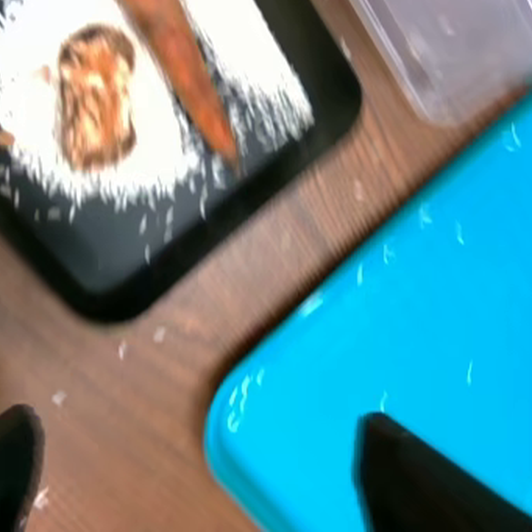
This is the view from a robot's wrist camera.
> How should the jaws travel relative to themselves to get to the sausage-like stick?
1.8 cm to the left, 6.6 cm up, 21.5 cm forward
> gripper has to go right for the black tray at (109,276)? Yes or no?
No
> How much more must the gripper move forward for its fingers to be level with the black tray?
17.3 cm
